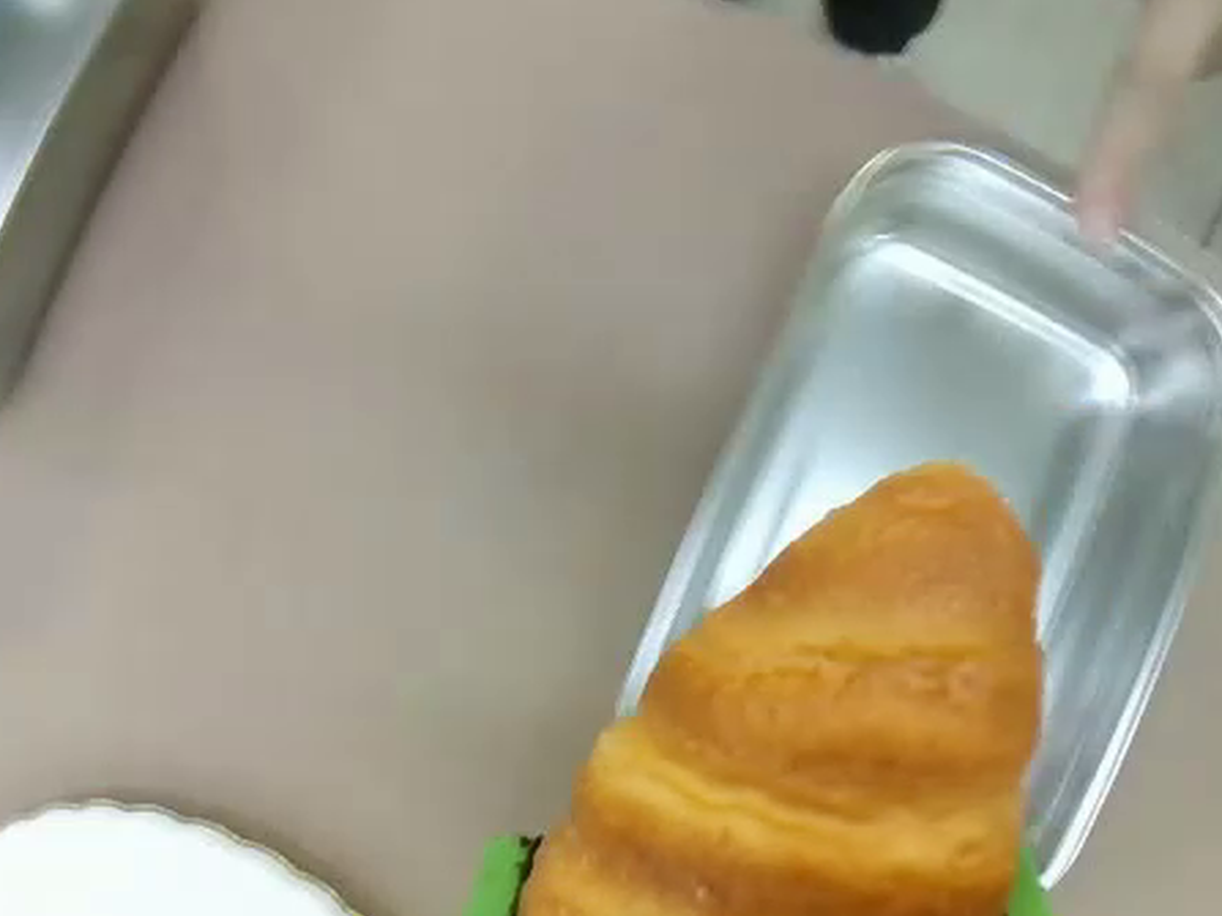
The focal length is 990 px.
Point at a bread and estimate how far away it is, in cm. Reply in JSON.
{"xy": [766, 898], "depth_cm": 10.7}
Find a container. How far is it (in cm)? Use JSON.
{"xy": [960, 332], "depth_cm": 28.8}
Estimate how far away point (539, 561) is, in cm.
28.4
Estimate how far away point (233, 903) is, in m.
0.27
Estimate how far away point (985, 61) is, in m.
1.17
